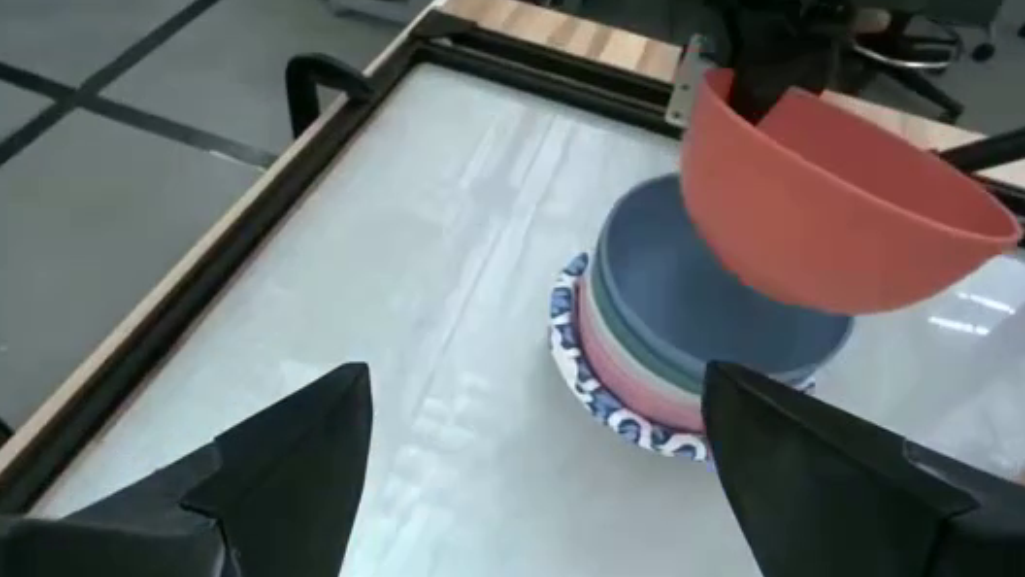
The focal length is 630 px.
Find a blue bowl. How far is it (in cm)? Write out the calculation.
Position in the image: (692, 309)
Opposite edges: (607, 218), (805, 378)
Span in the image = √((805 − 607)² + (378 − 218)²) = 255 px
Real span ≈ 14.6 cm
Depth = focal length × real span ÷ span in the image = 630 × 14.6 ÷ 255 = 36.1 cm
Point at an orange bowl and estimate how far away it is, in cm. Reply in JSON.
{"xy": [843, 220], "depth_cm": 25.6}
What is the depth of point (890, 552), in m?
0.06
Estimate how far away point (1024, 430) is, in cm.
49.5
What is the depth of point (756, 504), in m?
0.09
